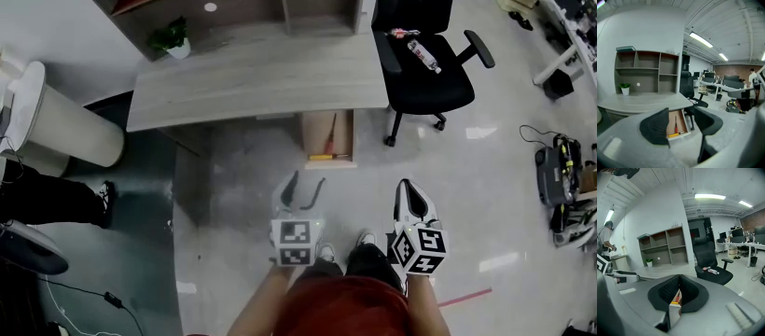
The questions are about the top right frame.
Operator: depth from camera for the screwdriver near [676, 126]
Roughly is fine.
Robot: 38 centimetres.
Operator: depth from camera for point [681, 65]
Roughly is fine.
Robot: 398 centimetres.
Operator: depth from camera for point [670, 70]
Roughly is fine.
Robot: 74 centimetres.
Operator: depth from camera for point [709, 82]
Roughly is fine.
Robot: 221 centimetres.
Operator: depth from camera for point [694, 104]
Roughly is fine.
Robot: 93 centimetres.
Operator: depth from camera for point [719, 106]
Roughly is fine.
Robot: 153 centimetres.
